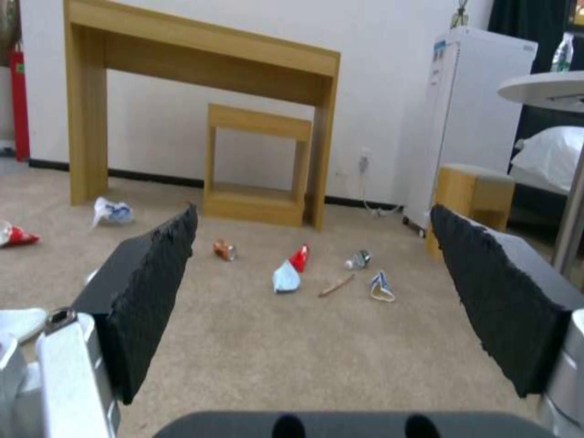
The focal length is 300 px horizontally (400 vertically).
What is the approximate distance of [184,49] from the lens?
5.698 ft

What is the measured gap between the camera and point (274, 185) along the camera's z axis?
2.29m

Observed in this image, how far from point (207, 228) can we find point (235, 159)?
30.91 inches

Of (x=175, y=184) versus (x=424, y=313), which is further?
(x=175, y=184)

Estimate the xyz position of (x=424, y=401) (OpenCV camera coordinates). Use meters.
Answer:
(0.342, 0.355, 0.752)

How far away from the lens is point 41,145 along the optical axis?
197.7 cm

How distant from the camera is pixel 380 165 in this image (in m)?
2.45

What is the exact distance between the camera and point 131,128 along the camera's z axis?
207.2 cm

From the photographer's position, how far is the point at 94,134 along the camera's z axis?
166.5cm

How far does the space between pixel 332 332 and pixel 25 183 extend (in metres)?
1.90

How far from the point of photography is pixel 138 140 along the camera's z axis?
82.32 inches

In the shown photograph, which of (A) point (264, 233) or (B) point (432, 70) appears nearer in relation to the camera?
(A) point (264, 233)

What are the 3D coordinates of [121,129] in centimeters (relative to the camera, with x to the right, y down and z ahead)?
(-121.4, -47.3, 206.2)

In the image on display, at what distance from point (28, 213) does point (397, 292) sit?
169.1 centimetres

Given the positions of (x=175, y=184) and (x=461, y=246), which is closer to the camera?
(x=461, y=246)

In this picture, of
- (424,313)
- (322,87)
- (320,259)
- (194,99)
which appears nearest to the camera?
(424,313)

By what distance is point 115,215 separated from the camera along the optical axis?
4.437ft

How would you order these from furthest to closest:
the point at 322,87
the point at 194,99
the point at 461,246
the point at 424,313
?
the point at 194,99 → the point at 322,87 → the point at 424,313 → the point at 461,246

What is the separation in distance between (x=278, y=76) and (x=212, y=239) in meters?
0.93

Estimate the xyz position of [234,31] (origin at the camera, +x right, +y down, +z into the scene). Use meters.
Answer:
(-0.300, -0.719, 1.500)

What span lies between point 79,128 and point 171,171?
0.70 meters

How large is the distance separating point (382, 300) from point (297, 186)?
2.770 ft

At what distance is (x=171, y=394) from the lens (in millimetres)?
651
